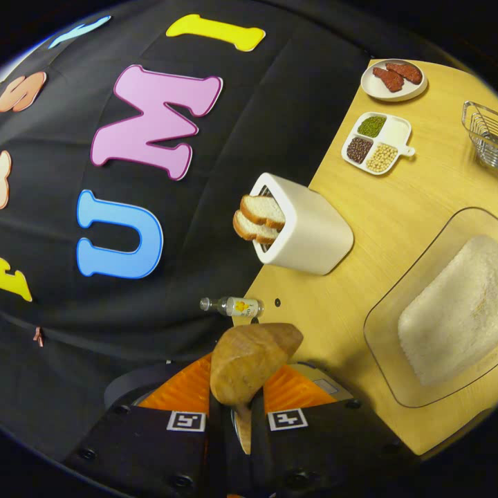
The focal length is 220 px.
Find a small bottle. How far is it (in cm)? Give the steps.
Pixel: (233, 306)
Endpoints: (200, 305), (263, 307)
Span in the image = √((263 − 200)² + (307 − 305)²) = 63 px
Physical span ≈ 19.2 cm
Distance = focal length × physical span / span in the image = 220 × 19.2 / 63 = 67.0 cm
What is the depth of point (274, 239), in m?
0.397
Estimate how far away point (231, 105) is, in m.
0.471
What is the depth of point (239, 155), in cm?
56.4
